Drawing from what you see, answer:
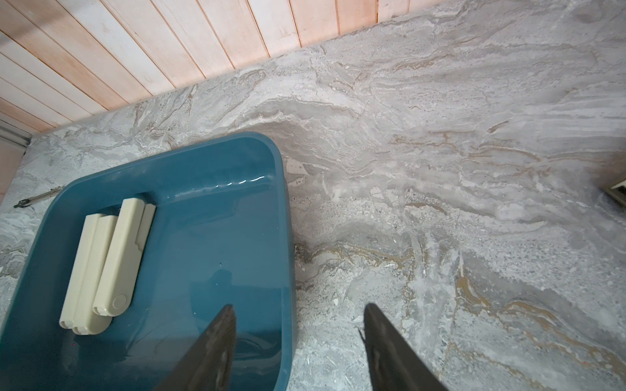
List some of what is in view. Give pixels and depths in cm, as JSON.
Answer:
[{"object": "tabletop", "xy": [440, 170], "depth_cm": 24.2}, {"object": "storage box", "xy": [217, 209], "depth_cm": 30.7}]

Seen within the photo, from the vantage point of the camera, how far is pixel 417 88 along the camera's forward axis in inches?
11.20

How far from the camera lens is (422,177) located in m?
0.245

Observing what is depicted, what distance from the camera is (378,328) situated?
0.079 meters

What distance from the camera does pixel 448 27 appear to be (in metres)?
0.306

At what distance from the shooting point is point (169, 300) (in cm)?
28.1

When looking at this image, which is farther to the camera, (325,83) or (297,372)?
(325,83)

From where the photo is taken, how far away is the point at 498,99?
0.822 feet

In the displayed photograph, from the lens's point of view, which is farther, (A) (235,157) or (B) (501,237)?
(A) (235,157)

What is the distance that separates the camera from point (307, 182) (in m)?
0.284

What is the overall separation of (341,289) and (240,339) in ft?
0.402

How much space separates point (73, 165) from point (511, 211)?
2.409ft

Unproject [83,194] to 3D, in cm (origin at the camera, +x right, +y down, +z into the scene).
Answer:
(-31.8, 0.2, 31.9)

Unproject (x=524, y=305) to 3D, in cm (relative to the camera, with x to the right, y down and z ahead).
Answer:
(19.1, 9.0, 18.6)

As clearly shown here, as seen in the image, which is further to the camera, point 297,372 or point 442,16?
point 442,16

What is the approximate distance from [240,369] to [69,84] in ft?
1.989

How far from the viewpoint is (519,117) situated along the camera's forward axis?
0.238 meters

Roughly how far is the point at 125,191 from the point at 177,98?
0.212 meters
